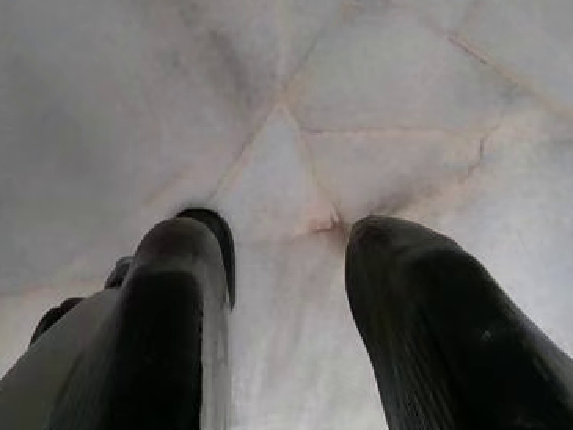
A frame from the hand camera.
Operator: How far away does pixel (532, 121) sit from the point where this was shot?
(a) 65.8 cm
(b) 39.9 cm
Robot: a
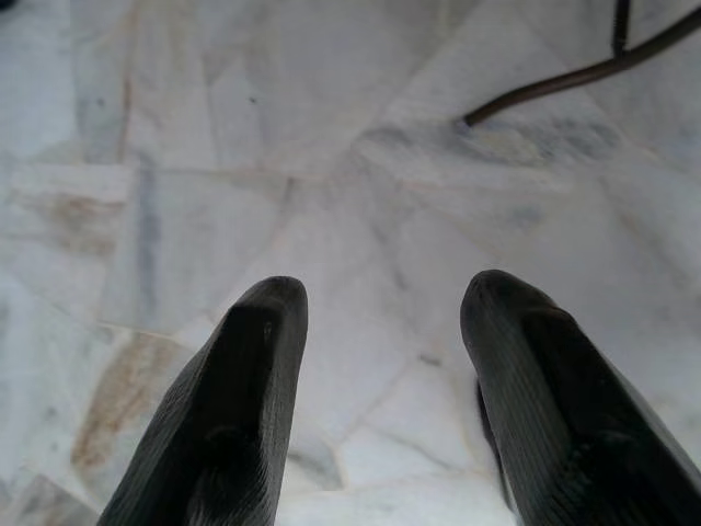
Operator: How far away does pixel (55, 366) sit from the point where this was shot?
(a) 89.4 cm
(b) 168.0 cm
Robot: a
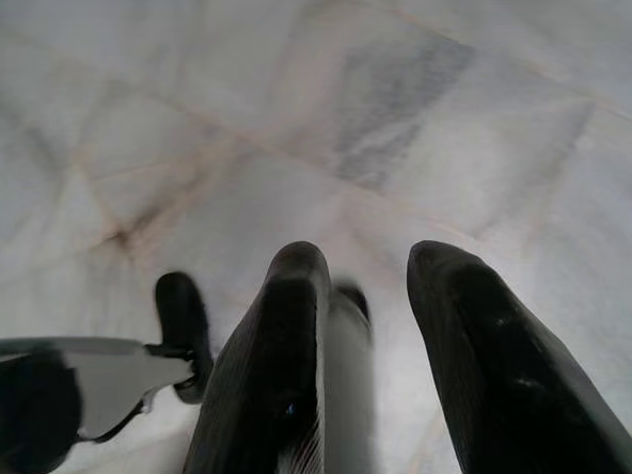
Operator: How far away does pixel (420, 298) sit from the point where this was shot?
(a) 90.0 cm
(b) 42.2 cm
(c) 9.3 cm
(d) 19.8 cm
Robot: c
